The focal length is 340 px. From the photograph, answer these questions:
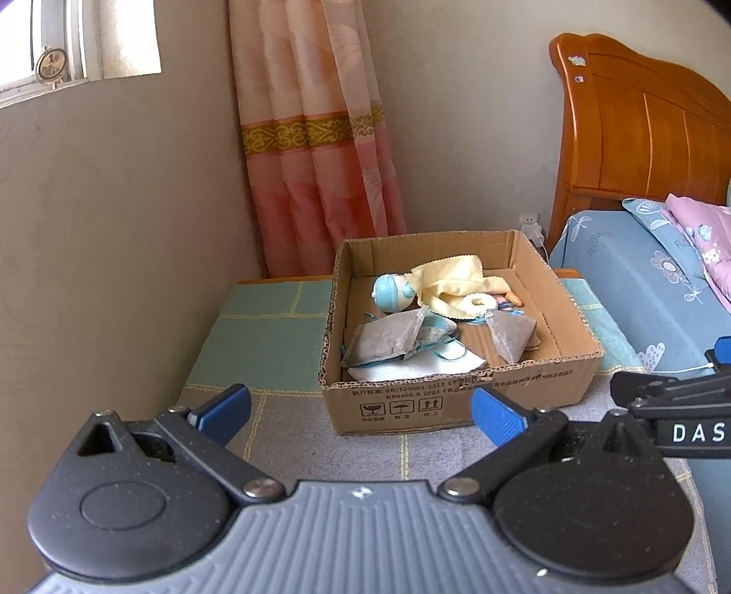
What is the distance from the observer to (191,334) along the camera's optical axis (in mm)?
427

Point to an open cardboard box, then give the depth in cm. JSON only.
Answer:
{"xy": [457, 402], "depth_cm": 27.2}

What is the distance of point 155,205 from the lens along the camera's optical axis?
1.157 feet

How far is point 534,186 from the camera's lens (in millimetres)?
1071

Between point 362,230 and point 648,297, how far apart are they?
70.8cm

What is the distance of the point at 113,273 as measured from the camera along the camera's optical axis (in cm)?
27.7

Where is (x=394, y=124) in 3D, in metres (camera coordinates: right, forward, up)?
(0.102, 0.961, 0.574)

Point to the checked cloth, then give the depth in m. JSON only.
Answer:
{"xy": [256, 347], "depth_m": 0.406}

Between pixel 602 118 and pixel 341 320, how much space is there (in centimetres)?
107.2

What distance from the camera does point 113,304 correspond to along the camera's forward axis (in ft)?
0.905

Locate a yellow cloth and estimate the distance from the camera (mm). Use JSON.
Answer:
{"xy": [452, 281], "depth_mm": 409}

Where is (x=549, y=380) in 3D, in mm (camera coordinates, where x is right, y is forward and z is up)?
(162, 258, -63)

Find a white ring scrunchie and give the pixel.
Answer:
(478, 304)

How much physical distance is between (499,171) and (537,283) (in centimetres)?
83.6

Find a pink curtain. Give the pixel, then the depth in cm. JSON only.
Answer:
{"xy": [315, 151], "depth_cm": 63.8}

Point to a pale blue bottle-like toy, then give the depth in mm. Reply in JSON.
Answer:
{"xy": [389, 293], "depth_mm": 386}

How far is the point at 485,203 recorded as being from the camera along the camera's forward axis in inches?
44.18

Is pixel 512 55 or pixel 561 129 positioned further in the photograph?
pixel 561 129

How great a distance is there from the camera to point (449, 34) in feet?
2.547

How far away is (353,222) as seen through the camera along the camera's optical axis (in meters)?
0.752

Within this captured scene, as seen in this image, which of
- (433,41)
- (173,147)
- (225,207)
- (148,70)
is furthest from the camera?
(433,41)

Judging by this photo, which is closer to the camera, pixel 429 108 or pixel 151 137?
pixel 151 137

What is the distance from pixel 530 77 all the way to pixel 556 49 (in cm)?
14.8
